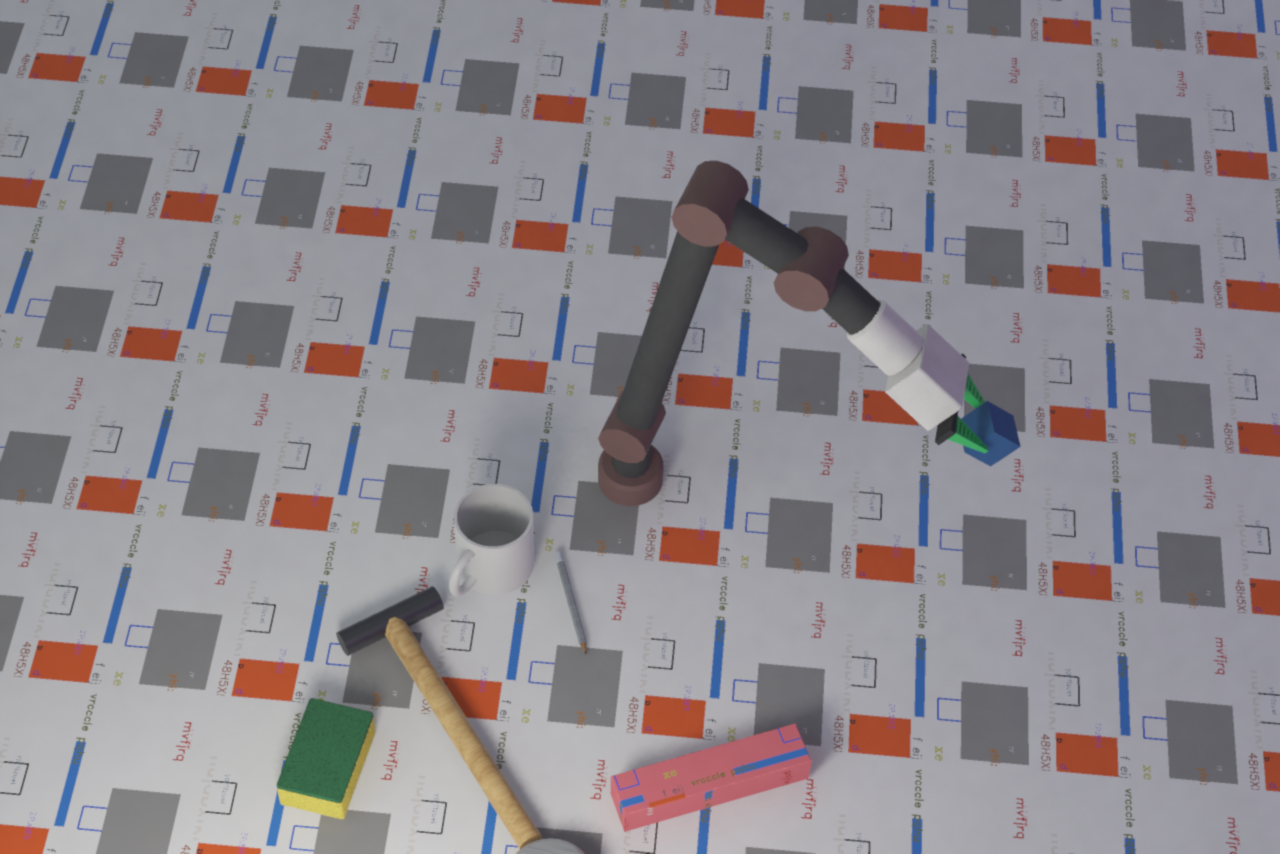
The depth of the hammer near (441, 701) is 2.31 metres.
Of the spot at pixel (488, 342) and the sponge near (326, 758), nearest the camera position is the sponge near (326, 758).
From the block near (992, 432) to the pencil near (571, 601) it is 0.49 metres.
The block near (992, 432) is at a depth of 2.18 metres.
The distance from the hammer near (441, 701) to the sponge near (326, 758) is 0.13 metres.
In camera coordinates, the pencil near (571, 601) has a depth of 2.40 metres.
The range from the camera to the spot at pixel (749, 795) is 2.28 metres.
